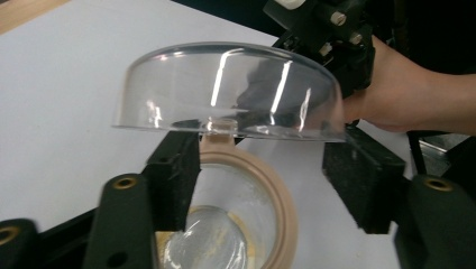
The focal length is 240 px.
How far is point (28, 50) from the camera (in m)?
0.28
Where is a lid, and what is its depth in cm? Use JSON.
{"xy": [253, 86], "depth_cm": 6.6}
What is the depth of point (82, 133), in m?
0.23
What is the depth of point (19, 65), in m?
0.27
